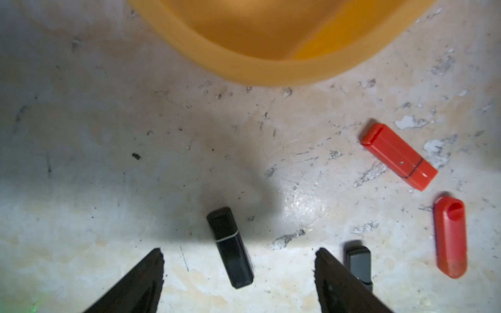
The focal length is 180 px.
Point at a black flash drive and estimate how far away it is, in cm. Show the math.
Location: (220, 217)
Opposite edges: (217, 209), (245, 286)
Size in pixels = √((245 − 217)² + (286 − 209)²) = 82 px
True size ≈ 5.9 cm
Depth = focal length × true size / size in pixels = 180 × 5.9 / 82 = 13.0 cm
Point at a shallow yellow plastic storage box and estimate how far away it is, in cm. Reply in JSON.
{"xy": [263, 42], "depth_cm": 10.6}
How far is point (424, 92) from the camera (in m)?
0.119
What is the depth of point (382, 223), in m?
0.134
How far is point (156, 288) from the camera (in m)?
0.086
